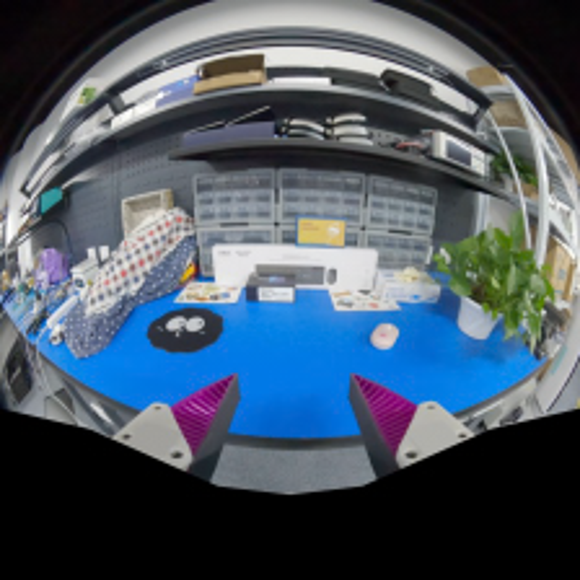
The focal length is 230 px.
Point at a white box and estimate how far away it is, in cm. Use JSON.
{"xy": [314, 267], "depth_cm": 72.0}
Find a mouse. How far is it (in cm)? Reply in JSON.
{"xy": [384, 337], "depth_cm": 46.5}
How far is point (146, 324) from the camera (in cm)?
53.9
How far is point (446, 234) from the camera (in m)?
0.87
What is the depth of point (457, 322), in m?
0.56
